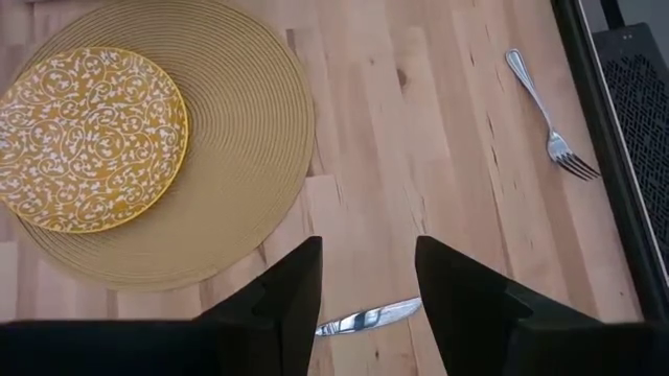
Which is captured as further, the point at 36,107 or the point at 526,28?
the point at 526,28

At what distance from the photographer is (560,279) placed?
390 mm

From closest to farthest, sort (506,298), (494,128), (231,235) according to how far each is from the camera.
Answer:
(506,298), (231,235), (494,128)

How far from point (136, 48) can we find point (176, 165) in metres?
0.170

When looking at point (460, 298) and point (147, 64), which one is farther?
point (147, 64)

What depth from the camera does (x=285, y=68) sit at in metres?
0.420

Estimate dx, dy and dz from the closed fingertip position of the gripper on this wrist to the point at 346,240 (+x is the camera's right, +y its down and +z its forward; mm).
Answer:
(0, 38, 277)

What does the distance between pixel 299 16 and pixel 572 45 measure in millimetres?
354

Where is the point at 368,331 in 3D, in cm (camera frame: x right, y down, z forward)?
(3.4, 15.4, 37.0)

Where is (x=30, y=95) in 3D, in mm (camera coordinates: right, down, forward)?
(-353, -110, 386)

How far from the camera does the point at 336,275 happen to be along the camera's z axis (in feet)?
1.244

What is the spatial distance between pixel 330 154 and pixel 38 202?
326 mm

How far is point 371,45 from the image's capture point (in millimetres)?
432

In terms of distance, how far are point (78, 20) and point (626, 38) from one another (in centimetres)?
97.6

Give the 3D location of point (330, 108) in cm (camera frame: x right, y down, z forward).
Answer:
(-0.8, -10.2, 41.5)

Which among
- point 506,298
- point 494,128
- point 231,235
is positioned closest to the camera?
point 506,298

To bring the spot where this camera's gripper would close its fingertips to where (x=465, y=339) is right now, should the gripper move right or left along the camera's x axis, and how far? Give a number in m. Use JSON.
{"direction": "right", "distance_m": 0.017}

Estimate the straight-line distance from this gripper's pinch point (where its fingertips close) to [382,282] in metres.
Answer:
0.287

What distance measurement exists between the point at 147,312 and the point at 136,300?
0.062 feet

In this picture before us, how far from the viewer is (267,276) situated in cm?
7.5

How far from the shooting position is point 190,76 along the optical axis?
0.413 meters

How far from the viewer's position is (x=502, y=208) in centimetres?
40.2

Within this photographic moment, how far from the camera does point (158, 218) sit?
380mm

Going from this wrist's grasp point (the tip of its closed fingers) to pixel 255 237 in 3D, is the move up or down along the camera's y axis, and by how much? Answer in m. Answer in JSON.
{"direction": "down", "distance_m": 0.034}

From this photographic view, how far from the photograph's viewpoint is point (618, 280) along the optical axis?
0.393m

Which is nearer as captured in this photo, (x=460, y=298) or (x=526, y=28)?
(x=460, y=298)

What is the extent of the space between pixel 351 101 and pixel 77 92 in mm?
324
